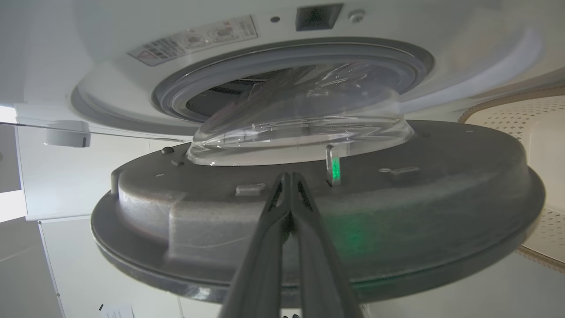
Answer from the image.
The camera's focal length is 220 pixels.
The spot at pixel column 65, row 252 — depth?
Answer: 811 millimetres
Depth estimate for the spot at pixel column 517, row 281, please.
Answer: 388 millimetres
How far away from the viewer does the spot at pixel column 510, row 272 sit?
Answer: 401 millimetres
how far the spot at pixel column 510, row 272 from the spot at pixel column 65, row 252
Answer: 1375 millimetres
